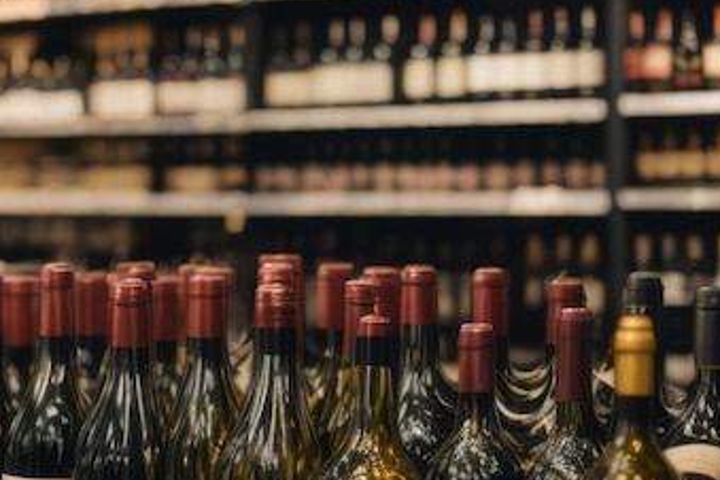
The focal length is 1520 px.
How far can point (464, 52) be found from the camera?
4.81 metres

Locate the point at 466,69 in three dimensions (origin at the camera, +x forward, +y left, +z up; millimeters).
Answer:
(4692, -326, 526)

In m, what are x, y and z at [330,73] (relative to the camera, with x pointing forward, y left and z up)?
(4.85, 0.10, 0.53)

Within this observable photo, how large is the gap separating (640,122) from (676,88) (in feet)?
0.73

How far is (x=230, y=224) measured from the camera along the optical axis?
5.09 metres

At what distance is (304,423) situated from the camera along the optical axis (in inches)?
52.1

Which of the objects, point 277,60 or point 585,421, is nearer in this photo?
point 585,421

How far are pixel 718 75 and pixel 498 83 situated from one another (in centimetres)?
65

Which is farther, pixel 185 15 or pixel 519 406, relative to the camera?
pixel 185 15

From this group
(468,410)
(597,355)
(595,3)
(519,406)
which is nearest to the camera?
(468,410)

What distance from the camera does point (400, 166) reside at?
494 cm

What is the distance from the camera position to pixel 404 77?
15.7 feet

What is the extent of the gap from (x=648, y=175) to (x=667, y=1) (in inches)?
21.2

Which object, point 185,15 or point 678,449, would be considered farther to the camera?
point 185,15

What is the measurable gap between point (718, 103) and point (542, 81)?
1.80ft

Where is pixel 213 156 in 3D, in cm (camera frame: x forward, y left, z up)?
(549, 53, 30)

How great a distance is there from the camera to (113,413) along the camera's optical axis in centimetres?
135

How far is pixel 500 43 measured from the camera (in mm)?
4866

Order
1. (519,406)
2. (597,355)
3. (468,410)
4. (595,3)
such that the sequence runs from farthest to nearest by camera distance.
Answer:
(595,3) → (597,355) → (519,406) → (468,410)

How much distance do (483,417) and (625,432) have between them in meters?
0.15

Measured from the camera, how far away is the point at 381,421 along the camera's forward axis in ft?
3.97

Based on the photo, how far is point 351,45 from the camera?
5.01 metres

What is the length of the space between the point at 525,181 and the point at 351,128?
574 millimetres
